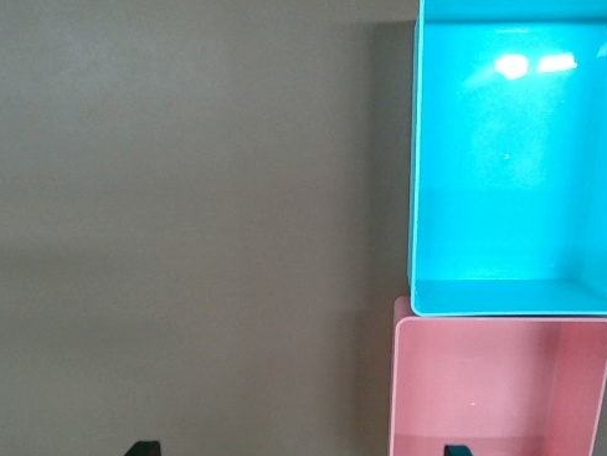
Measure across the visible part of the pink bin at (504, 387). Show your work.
Actual size ~ 25.4 cm
Edges: (391, 423), (595, 432)
Size in pixels = sqrt((595 - 391)**2 + (432 - 423)**2) = 204 px
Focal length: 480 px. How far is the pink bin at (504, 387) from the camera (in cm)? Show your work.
Distance = focal length * actual size / size in pixels = 480 * 25.4 / 204 = 59.8 cm
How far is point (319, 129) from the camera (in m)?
0.560
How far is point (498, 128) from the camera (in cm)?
55.9
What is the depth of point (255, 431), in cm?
67.6
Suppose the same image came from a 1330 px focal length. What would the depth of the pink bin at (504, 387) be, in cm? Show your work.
Distance = focal length * actual size / size in pixels = 1330 * 25.4 / 204 = 165.6 cm
